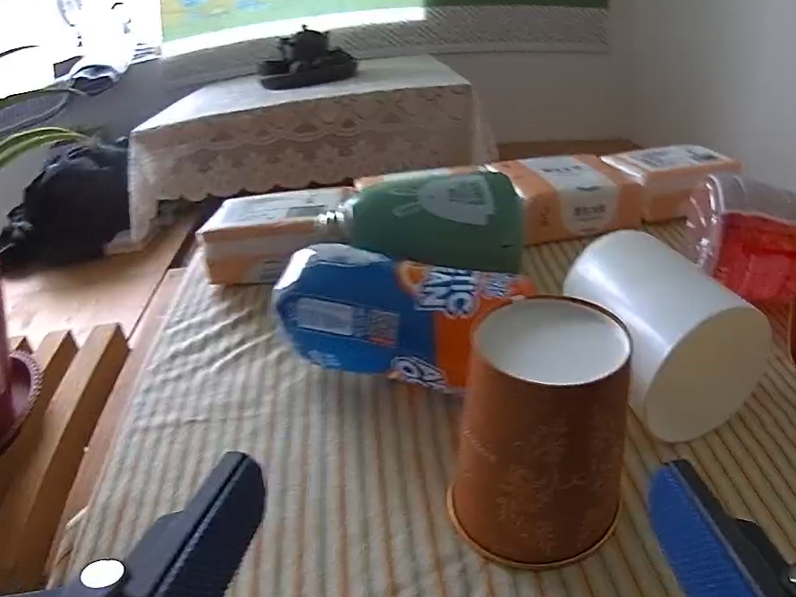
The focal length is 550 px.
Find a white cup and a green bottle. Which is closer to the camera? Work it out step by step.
White cup: pixel (670, 336), depth ≈ 20.9 cm
Green bottle: pixel (445, 219), depth ≈ 31.6 cm
Compare the depths: 20.9 < 31.6
Closer: white cup
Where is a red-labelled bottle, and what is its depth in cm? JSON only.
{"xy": [760, 241], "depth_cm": 29.5}
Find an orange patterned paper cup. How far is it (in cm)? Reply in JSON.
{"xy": [539, 438], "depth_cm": 16.4}
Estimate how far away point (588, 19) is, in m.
1.61
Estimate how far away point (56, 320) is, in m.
0.91
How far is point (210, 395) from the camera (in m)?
0.28
